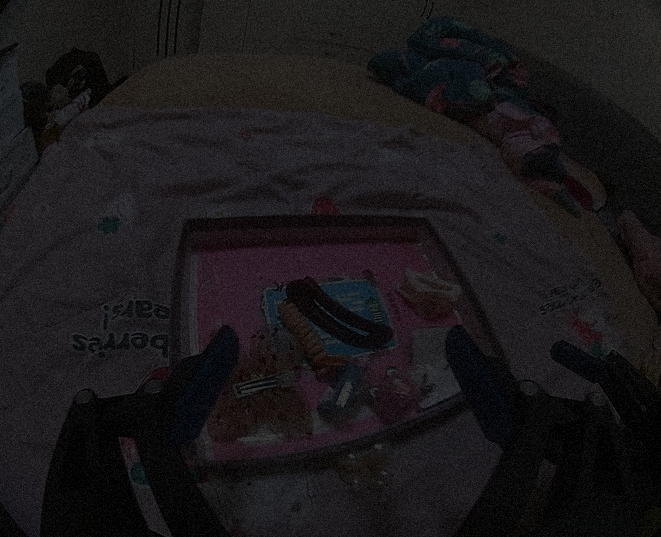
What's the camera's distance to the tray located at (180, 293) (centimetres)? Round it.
About 22 cm.
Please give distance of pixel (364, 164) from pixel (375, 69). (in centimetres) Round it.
They're about 105 cm apart.
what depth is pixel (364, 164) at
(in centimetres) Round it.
It's roughly 44 cm from the lens.
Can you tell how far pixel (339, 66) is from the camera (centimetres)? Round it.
I'd say 122 cm.
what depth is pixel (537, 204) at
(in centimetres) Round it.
65 cm, roughly.
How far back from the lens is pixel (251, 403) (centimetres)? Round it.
Looks like 19 cm.
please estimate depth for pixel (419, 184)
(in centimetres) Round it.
45 cm or so.
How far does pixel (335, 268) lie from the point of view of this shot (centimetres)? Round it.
I'd say 32 cm.
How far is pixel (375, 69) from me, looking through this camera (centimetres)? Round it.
Somewhere near 110 cm.
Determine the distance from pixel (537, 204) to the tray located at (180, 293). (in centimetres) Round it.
Looks like 89 cm.
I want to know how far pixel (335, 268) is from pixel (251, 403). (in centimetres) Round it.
It's about 18 cm.
